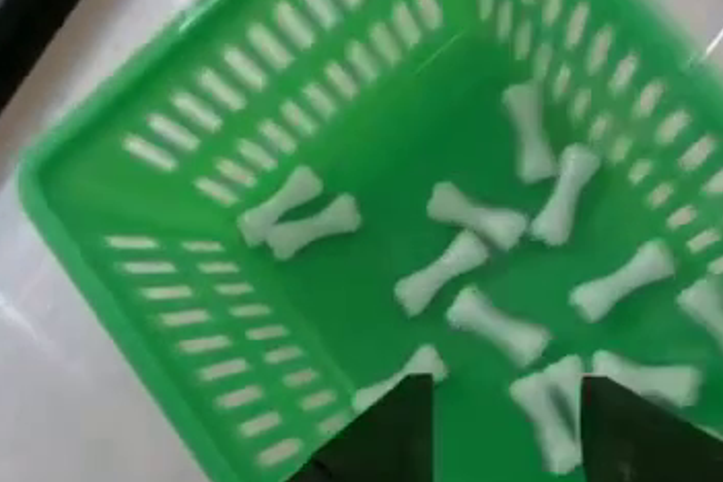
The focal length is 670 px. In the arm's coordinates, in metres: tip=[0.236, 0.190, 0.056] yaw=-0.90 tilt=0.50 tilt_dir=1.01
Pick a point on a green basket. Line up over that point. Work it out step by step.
Green basket: at (345, 58)
Going straight down, the gripper lands at: (531, 392)
Offset right in the picture: about -0.040 m
Offset up in the picture: about 0.078 m
Picture right, in the arm's axes = (cos(yaw), sin(yaw)) = (cos(-0.90), sin(-0.90)) = (0.622, -0.783)
Picture up, in the arm's axes = (-sin(yaw), cos(yaw)) = (0.783, 0.622)
Move = offset right * picture right + offset up * picture up = -0.040 * (0.622, -0.783) + 0.078 * (0.783, 0.622) = (0.036, 0.080) m
Target = tip + move = (0.236, 0.190) + (0.036, 0.080) = (0.272, 0.270) m
Distance to move = sqrt(0.036^2 + 0.080^2) = 0.088 m
Lined up before the move (within 0.02 m)? 0.088 >= 0.02, so no
